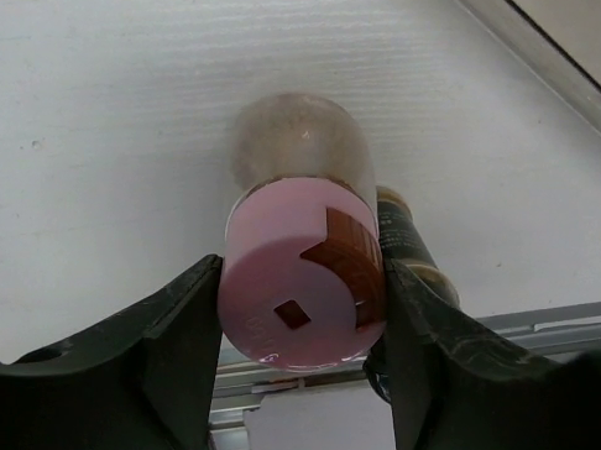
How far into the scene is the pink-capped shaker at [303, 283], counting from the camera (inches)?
approx. 5.0 in

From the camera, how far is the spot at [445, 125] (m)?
approx. 0.226 m

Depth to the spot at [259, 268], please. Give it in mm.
approx. 125 mm

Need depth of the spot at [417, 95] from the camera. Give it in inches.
approx. 8.6 in

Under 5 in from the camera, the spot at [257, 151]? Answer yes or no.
no

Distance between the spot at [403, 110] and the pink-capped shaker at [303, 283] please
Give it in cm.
approx. 12.6 cm

